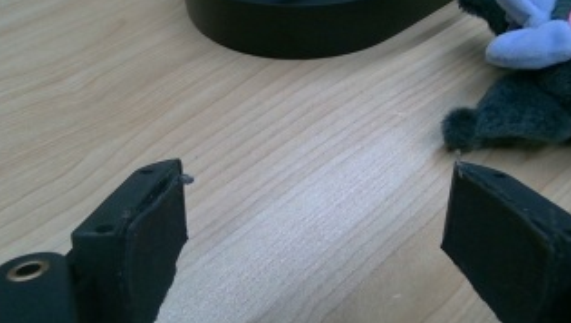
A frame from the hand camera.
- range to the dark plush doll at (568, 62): 14.3 centimeters.
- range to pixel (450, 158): 16.4 centimeters.
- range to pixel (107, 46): 22.6 centimeters.
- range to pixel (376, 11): 20.1 centimeters.
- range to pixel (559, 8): 15.4 centimeters.
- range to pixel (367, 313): 12.6 centimeters.
